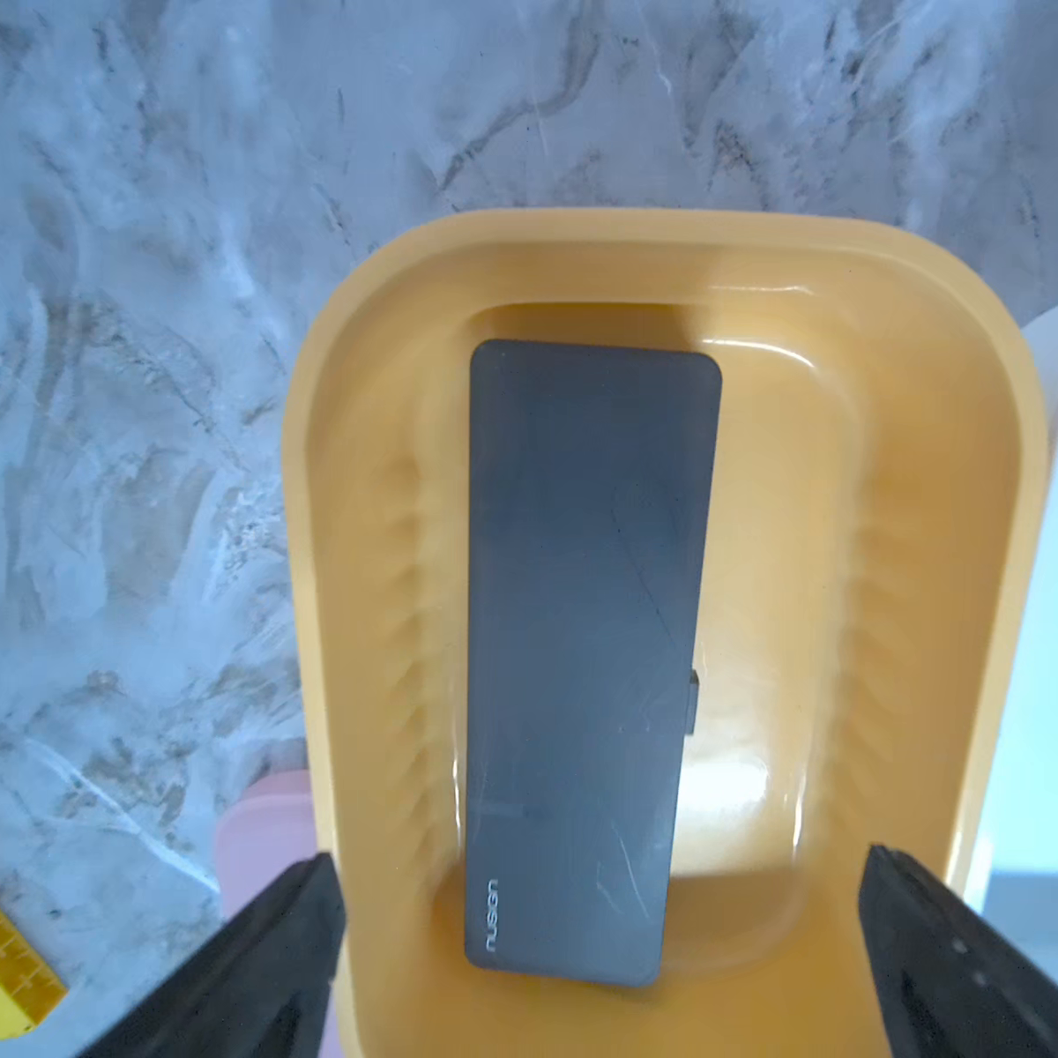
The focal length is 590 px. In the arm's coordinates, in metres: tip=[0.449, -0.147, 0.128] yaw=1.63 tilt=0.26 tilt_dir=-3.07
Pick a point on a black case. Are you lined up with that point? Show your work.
Black case: at (581, 659)
Where the gripper would land: (603, 676)
Gap right in the picture ~ -0.007 m
Gap up in the picture ~ 0.004 m
Picture right, in the arm's axes = (cos(yaw), sin(yaw)) = (cos(1.63), sin(1.63)) = (-0.059, 0.998)
Picture up, in the arm's axes = (-sin(yaw), cos(yaw)) = (-0.998, -0.059)
Move = gap right * picture right + gap up * picture up = -0.007 * (-0.059, 0.998) + 0.004 * (-0.998, -0.059) = (-0.004, -0.007) m
Goal = tip + move = (0.449, -0.147) + (-0.004, -0.007) = (0.445, -0.154) m
Length of the move = sqrt((-0.004)**2 + (-0.007)**2) = 0.008 m
Lined up (within 0.02 m)? 0.008 < 0.02, so yes
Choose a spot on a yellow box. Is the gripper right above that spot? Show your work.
Yellow box: at (993, 549)
Where the gripper would land: (603, 676)
Gap right in the picture ~ 0.085 m
Gap up in the picture ~ 0.041 m
Picture right, in the arm's axes = (cos(yaw), sin(yaw)) = (cos(1.63), sin(1.63)) = (-0.059, 0.998)
Picture up, in the arm's axes = (-sin(yaw), cos(yaw)) = (-0.998, -0.059)
Move = gap right * picture right + gap up * picture up = 0.085 * (-0.059, 0.998) + 0.041 * (-0.998, -0.059) = (-0.046, 0.082) m
Goal = tip + move = (0.449, -0.147) + (-0.046, 0.082) = (0.403, -0.065) m
Length of the move = sqrt((-0.046)**2 + 0.082**2) = 0.094 m
Lined up (within 0.02 m)? 0.094 >= 0.02, so no
